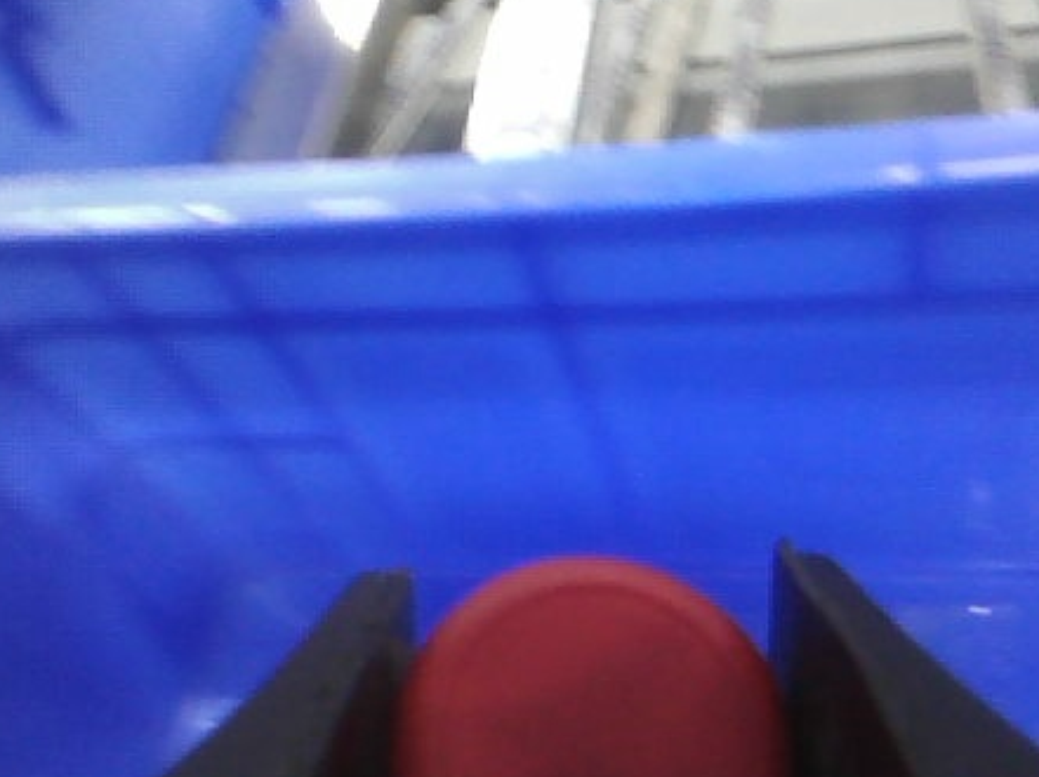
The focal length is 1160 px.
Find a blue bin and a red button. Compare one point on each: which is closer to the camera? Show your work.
Blue bin: at (1004, 361), depth ≈ 22.9 cm
Red button: at (594, 754), depth ≈ 9.5 cm
Depths: 9.5 < 22.9
Closer to the camera: red button
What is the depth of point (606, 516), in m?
0.303
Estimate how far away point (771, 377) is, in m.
0.243
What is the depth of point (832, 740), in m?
0.092
